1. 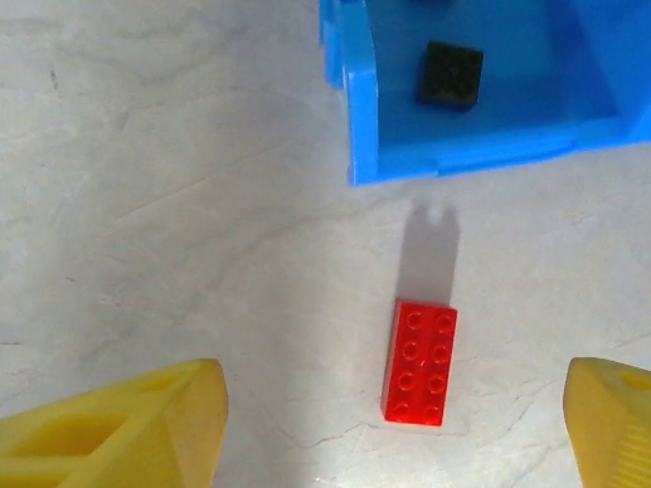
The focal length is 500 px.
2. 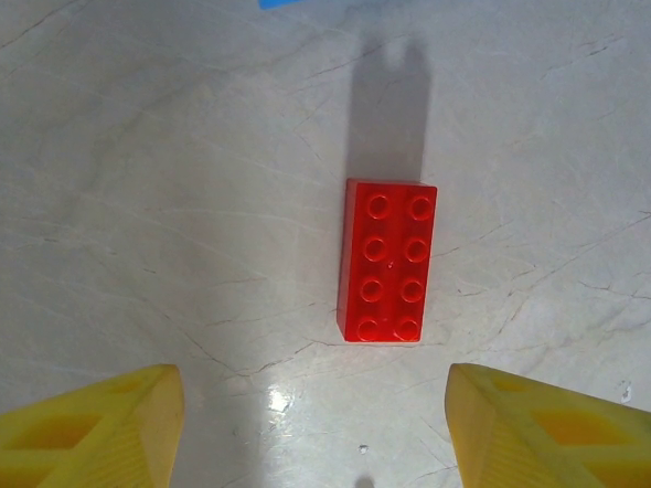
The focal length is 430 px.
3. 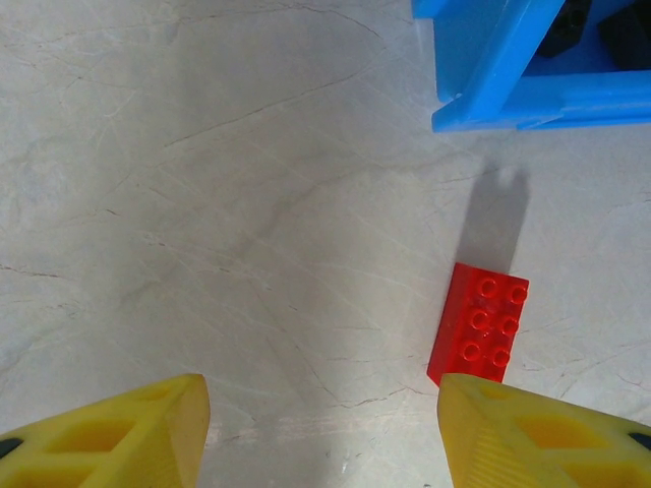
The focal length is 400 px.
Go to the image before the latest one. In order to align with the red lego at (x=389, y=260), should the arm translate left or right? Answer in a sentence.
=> Aligning the TCP with the red lego at (x=389, y=260) requires a shift to the right.
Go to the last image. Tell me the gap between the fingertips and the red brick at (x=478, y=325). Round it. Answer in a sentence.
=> The Euclidean distance from the gripper fingertips to the red brick at (x=478, y=325) is 5 in.
